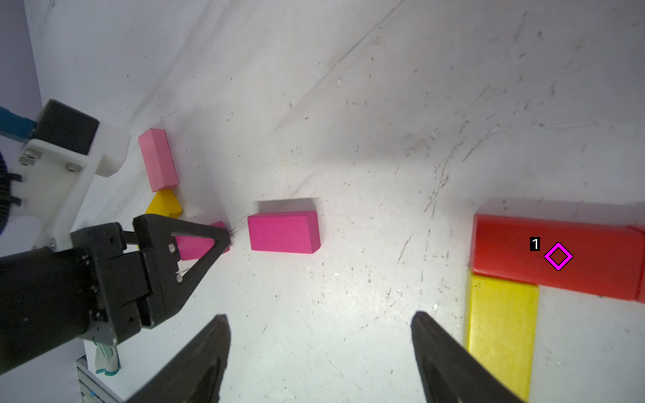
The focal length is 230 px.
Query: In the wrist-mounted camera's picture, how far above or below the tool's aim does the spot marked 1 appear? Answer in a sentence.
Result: The gripper's vertical error to the spot marked 1, expressed in its own frame, is 0.6 in up.
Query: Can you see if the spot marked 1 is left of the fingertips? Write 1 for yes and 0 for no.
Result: 0
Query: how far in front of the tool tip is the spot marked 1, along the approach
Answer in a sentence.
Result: Measured along the approach axis, the fingertips are short of the spot marked 1 by 0.9 in.
